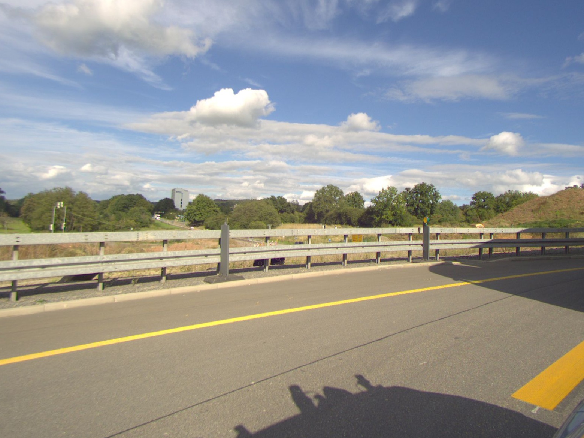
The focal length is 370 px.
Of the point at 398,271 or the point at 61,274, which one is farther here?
the point at 398,271

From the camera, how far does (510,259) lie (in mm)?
13106

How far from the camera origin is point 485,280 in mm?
8622

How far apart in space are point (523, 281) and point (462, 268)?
2.42 m

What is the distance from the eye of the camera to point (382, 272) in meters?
9.96

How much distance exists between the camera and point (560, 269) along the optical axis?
10607 millimetres

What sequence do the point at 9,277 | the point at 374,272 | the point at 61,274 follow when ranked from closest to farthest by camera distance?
the point at 9,277 < the point at 61,274 < the point at 374,272

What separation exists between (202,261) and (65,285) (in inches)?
104

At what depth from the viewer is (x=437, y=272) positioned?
397 inches

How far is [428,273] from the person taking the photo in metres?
9.79

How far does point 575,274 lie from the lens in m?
9.62

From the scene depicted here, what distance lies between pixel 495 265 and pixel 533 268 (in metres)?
1.04

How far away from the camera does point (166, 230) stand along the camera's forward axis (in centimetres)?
784

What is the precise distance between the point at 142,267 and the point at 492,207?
1584 centimetres

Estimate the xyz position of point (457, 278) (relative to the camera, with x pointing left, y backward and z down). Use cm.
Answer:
(-399, -892, 138)

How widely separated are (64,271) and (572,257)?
647 inches

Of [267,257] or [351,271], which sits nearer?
[267,257]

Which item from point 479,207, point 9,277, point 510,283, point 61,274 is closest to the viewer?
point 9,277

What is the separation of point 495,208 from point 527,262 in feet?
17.1

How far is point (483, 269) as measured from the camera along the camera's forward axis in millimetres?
10577

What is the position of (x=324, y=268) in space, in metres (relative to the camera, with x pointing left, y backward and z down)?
(-0.91, -10.26, 1.31)

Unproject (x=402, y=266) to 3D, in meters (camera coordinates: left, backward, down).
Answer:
(-3.31, -11.09, 1.37)
